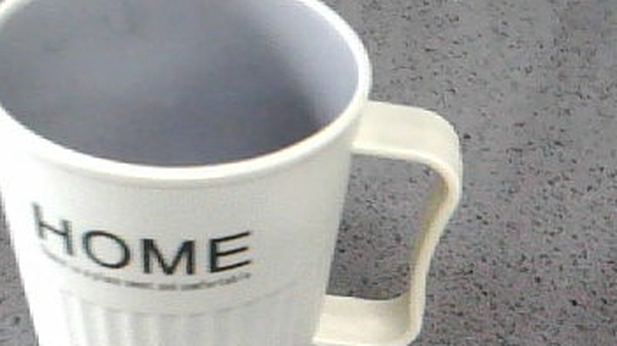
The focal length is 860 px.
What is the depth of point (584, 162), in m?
0.340
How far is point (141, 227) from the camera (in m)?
0.169
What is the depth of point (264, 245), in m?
0.183
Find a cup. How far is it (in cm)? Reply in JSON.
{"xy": [176, 188], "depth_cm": 16.2}
